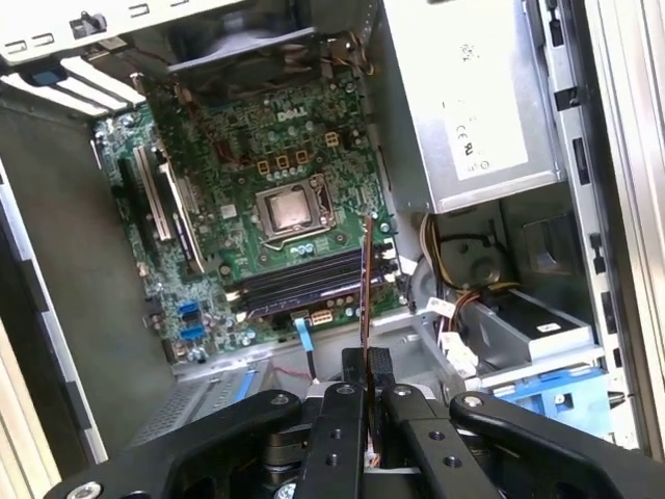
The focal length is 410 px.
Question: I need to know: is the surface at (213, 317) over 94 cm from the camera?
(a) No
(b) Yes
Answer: a

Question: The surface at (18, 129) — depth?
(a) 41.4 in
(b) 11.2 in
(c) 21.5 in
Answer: b

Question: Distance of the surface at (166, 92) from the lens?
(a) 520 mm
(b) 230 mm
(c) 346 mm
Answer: c

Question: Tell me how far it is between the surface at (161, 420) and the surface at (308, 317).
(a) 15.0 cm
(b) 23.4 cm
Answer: a

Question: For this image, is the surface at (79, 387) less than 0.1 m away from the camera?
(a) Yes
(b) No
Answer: b

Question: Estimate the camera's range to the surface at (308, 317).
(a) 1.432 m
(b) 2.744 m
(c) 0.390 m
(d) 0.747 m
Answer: c

